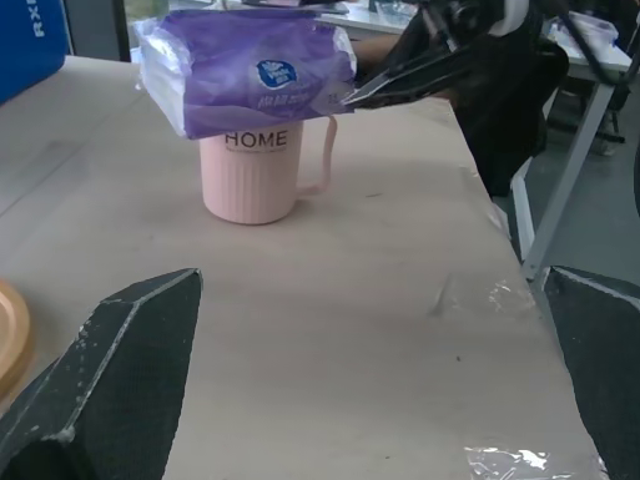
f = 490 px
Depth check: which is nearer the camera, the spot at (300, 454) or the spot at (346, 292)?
The spot at (300, 454).
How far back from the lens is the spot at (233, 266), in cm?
32.5 cm.
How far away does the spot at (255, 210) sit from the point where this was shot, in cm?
36.0 cm.
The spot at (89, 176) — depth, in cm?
40.8 cm.
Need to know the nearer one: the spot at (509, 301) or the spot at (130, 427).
The spot at (130, 427).
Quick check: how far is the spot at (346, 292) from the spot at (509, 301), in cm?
10.6 cm.
